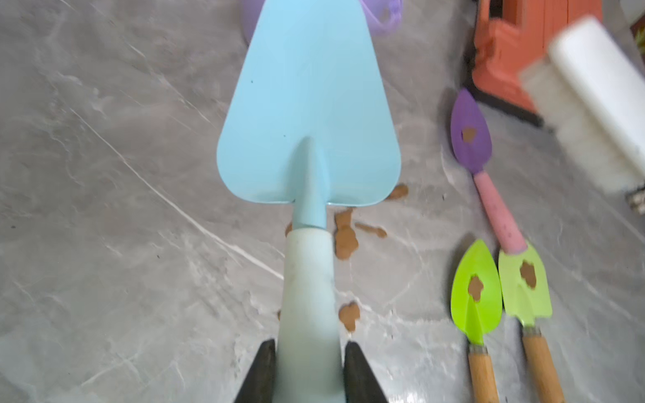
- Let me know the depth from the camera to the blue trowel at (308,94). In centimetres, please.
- It's roughly 11.7 centimetres from the lens.
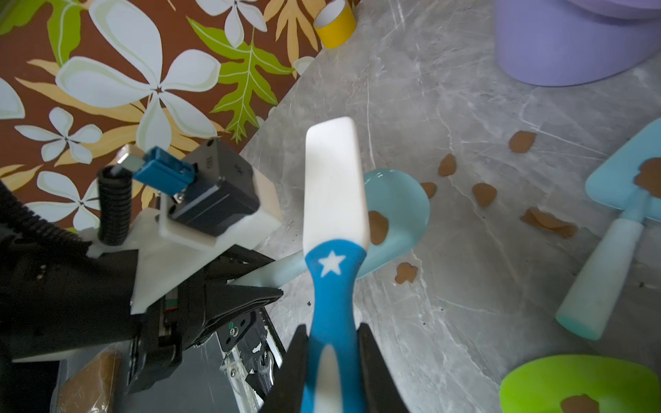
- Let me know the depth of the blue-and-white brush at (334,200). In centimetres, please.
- It's roughly 12.2 centimetres from the lens.
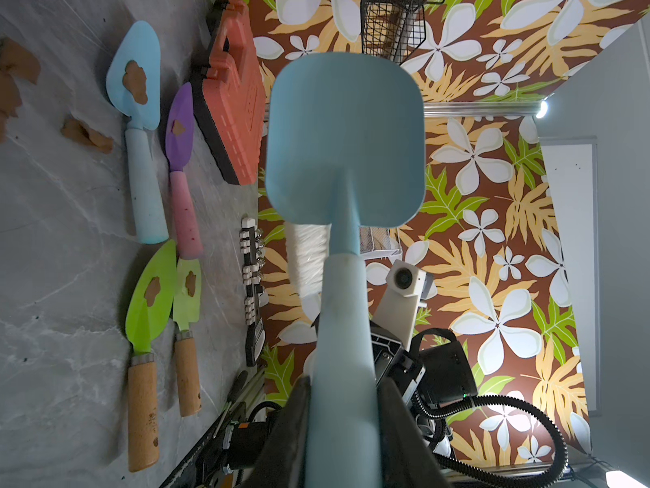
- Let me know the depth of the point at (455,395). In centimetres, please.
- It's roughly 28.8 centimetres from the lens.
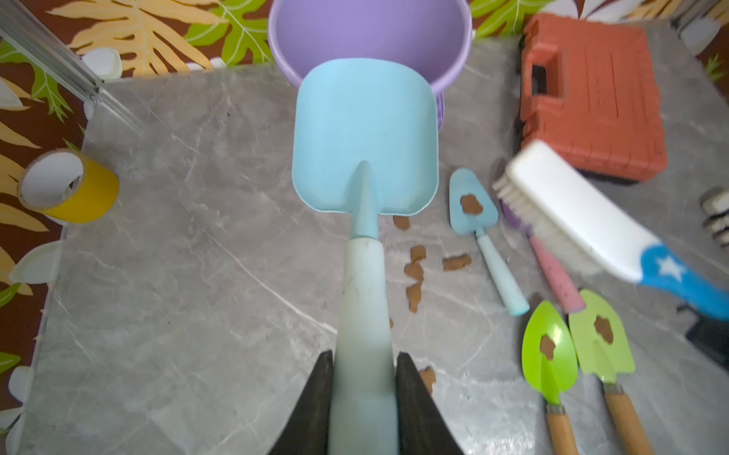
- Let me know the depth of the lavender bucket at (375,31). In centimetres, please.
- It's roughly 34.5 centimetres from the lens.
